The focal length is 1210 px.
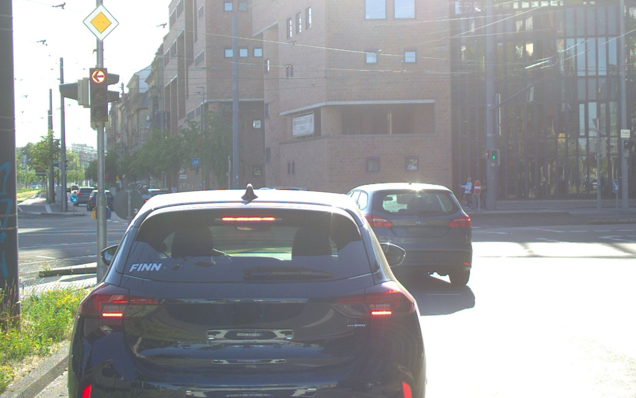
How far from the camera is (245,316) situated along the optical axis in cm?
530

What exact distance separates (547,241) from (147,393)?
82.3 ft

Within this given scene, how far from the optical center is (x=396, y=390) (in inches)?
210

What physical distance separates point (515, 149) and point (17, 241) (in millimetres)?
64130

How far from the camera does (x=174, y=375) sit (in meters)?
5.42

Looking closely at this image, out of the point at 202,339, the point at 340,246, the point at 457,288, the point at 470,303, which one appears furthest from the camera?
the point at 457,288

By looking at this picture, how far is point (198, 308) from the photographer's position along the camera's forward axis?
17.5 feet

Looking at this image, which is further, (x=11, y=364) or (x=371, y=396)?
(x=11, y=364)

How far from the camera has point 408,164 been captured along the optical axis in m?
74.6

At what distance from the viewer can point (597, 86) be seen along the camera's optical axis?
71524 mm

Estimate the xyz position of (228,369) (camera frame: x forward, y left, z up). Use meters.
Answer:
(5.20, 0.39, -0.73)

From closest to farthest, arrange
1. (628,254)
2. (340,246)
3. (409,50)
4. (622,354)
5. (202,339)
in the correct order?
1. (202,339)
2. (340,246)
3. (622,354)
4. (628,254)
5. (409,50)

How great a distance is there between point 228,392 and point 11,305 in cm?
602

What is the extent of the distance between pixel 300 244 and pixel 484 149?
7127cm

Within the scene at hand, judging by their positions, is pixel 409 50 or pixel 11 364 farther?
pixel 409 50

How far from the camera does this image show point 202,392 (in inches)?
207

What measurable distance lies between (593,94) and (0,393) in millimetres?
66691

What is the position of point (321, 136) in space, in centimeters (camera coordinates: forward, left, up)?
(7817, -22, 403)

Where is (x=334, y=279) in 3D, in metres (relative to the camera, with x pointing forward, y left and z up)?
(5.40, -0.07, -0.36)

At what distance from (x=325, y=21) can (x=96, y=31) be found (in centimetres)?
6004

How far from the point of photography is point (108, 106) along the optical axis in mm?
17949

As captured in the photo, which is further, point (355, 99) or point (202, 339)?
point (355, 99)

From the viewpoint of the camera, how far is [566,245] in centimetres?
2796
